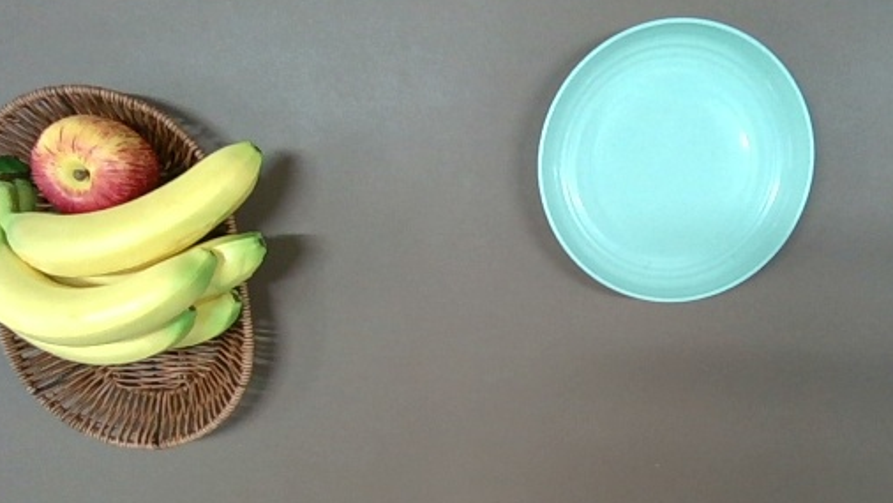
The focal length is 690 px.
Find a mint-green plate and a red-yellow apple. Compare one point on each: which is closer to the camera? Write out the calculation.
Mint-green plate: at (676, 149), depth ≈ 50.7 cm
Red-yellow apple: at (89, 163), depth ≈ 45.8 cm
Comparison: 45.8 < 50.7
Closer to the camera: red-yellow apple
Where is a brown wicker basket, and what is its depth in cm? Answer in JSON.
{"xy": [163, 401], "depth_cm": 56.9}
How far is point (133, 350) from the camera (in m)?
0.48
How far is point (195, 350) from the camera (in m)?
0.56
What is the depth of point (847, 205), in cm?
52.1
